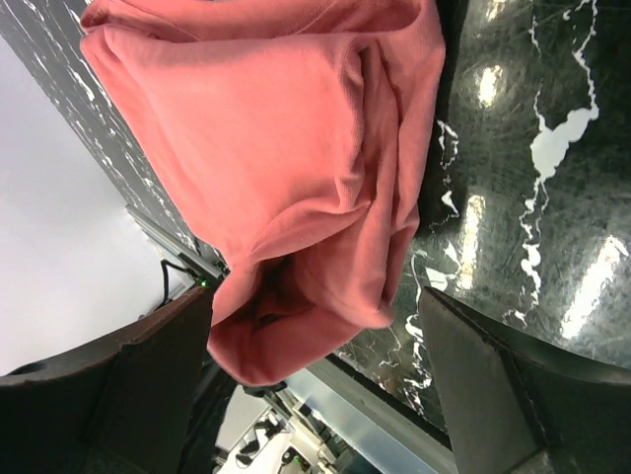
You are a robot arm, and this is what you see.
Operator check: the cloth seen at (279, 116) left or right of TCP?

Left.

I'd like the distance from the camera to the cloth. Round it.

7 inches.

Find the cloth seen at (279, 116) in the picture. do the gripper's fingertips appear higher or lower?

Lower.

